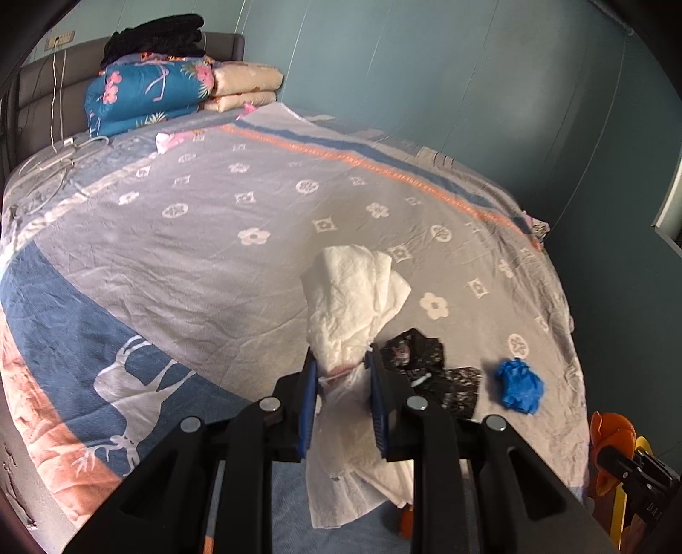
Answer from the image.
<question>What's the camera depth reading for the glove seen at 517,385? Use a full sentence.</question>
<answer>The z-distance from the camera to the glove seen at 517,385 is 9.9 in.</answer>
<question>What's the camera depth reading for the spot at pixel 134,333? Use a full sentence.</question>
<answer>The z-distance from the camera to the spot at pixel 134,333 is 8.1 in.</answer>
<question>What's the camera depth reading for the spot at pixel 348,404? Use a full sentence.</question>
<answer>The z-distance from the camera to the spot at pixel 348,404 is 3.8 in.</answer>
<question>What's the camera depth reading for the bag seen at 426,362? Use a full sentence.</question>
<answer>The z-distance from the camera to the bag seen at 426,362 is 9.7 in.</answer>
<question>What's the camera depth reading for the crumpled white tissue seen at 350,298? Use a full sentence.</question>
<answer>The z-distance from the camera to the crumpled white tissue seen at 350,298 is 4.7 in.</answer>
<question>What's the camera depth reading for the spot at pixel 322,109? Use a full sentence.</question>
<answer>The z-distance from the camera to the spot at pixel 322,109 is 58.1 in.</answer>
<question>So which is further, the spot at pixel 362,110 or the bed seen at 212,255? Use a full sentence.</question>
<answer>Checking the spot at pixel 362,110 against the bed seen at 212,255, the farther from the camera turns out to be the spot at pixel 362,110.</answer>
